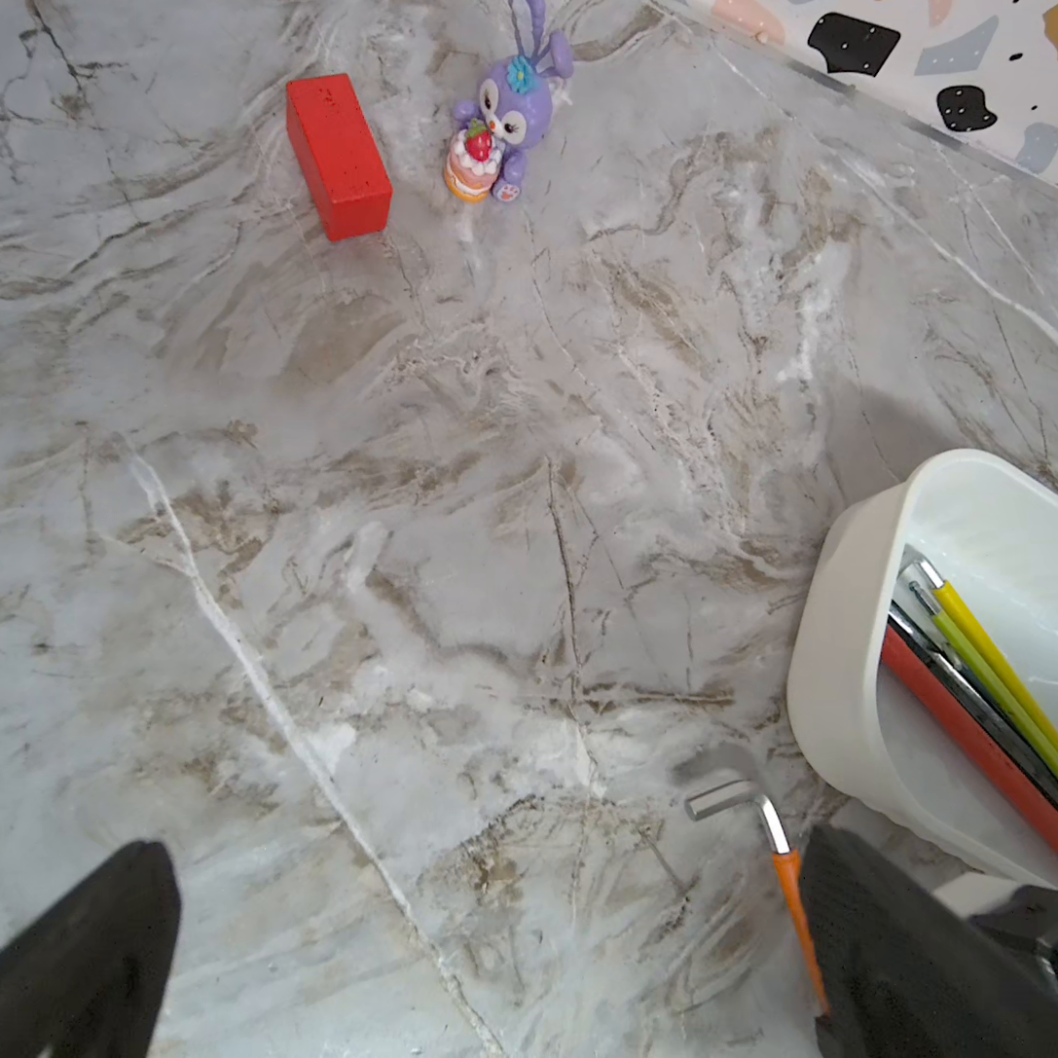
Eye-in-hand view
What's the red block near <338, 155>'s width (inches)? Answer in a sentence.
The width across the red block near <338, 155> works out to 1.4 in.
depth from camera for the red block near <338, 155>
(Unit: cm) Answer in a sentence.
In camera coordinates, the red block near <338, 155> has a depth of 28.5 cm.
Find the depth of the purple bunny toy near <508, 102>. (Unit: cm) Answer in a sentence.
The distance from the camera to the purple bunny toy near <508, 102> is 29.2 cm.
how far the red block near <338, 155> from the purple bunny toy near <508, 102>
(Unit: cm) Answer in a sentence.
Measured point to point, the red block near <338, 155> and the purple bunny toy near <508, 102> are 7.9 cm apart.
